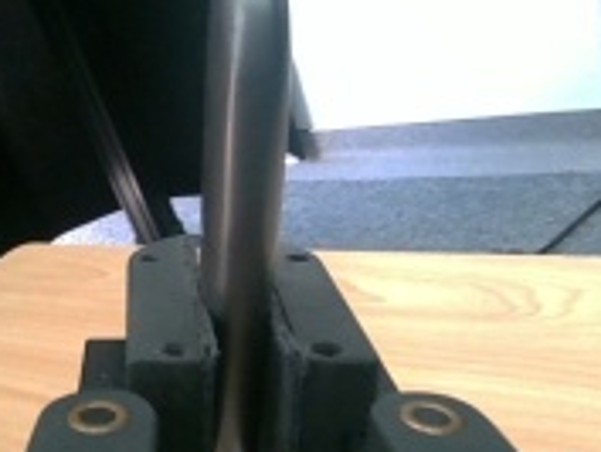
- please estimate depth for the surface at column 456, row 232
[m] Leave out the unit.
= 1.59
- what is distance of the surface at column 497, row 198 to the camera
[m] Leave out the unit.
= 1.65
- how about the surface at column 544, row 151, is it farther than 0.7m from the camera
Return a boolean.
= true
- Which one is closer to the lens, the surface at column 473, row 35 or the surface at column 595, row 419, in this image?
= surface at column 595, row 419
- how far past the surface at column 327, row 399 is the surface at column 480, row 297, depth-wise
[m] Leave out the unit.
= 0.34
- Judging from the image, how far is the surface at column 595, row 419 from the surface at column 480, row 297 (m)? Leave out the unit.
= 0.10
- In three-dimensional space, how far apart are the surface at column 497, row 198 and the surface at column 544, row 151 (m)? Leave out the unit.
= 0.20
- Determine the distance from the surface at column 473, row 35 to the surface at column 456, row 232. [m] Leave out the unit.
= 0.46
